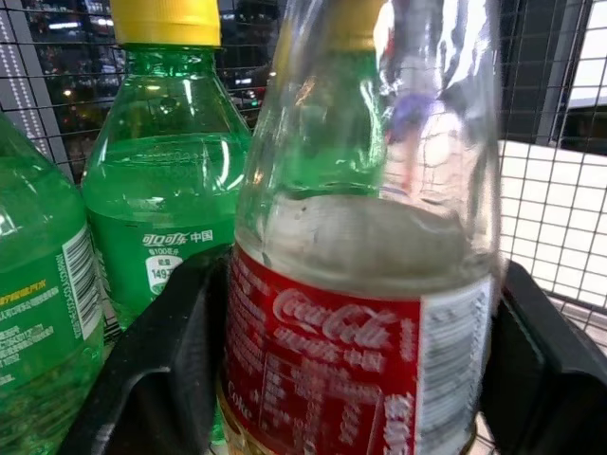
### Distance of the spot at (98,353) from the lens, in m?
Depth: 0.122 m.

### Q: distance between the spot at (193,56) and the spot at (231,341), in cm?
I get 8.2 cm.

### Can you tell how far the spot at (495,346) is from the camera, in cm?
Somewhere near 6.9 cm.

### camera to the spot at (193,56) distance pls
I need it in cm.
Looks like 10.6 cm.

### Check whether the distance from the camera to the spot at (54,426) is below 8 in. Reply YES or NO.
YES.

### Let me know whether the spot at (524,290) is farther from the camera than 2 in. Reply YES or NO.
YES.

